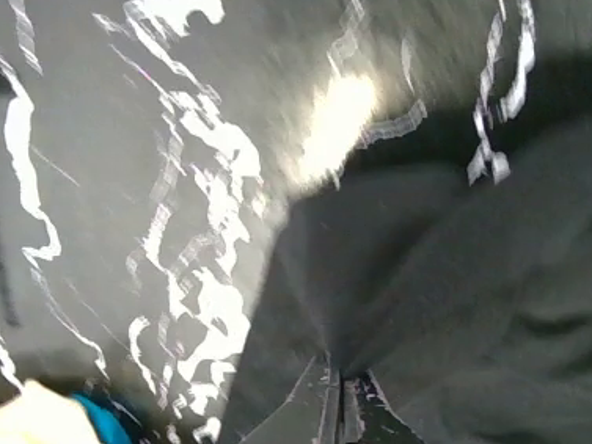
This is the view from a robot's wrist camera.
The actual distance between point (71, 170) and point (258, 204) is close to 8.2 centimetres.
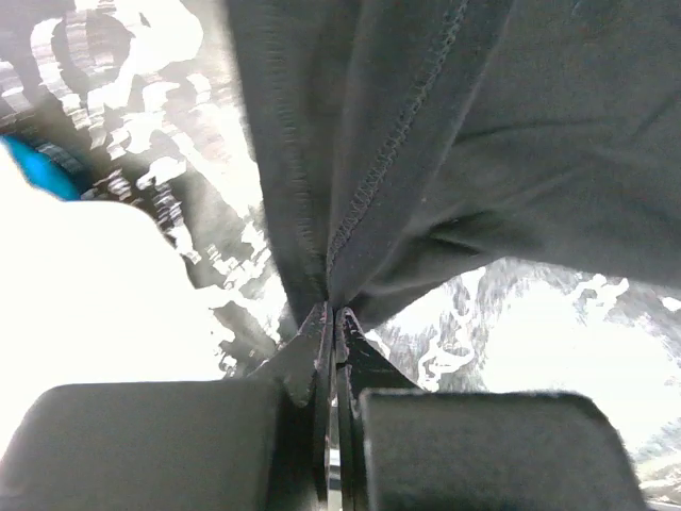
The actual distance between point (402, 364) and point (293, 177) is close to 13.9 centimetres.
